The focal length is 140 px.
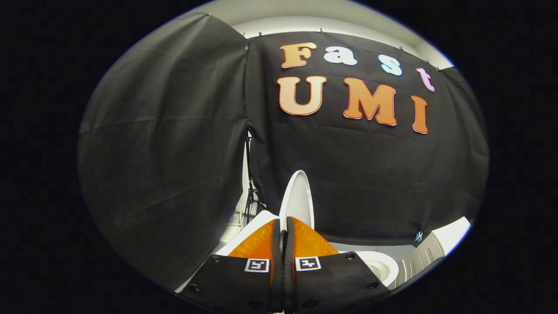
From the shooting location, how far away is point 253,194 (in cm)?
156.4

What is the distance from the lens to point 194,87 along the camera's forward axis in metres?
0.59

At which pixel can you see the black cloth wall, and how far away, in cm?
[165, 152], 53.9 cm

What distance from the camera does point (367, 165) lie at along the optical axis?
2.649ft

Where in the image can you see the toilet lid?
[298,198]

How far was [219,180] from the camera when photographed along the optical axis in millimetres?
1029

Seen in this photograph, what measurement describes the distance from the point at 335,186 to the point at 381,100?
76.1cm

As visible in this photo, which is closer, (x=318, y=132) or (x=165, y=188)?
(x=165, y=188)

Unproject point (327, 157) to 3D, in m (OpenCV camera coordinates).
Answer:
(0.302, -0.013, 0.933)

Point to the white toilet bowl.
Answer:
(383, 266)

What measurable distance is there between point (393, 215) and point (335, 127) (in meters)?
0.92

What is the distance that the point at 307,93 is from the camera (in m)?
0.88

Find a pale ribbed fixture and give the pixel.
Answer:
(429,250)

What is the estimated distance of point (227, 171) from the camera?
1112 mm

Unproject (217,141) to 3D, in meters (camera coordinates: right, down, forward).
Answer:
(-0.477, -0.144, 0.934)

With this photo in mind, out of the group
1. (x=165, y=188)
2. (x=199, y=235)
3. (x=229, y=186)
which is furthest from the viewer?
(x=229, y=186)

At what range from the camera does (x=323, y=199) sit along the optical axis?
101.8 cm

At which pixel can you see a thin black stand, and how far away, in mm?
[249, 183], 1461 mm

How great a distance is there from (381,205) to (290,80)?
1.29 m

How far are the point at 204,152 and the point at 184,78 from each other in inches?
22.80

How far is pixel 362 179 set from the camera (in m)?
0.84

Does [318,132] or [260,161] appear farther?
[260,161]
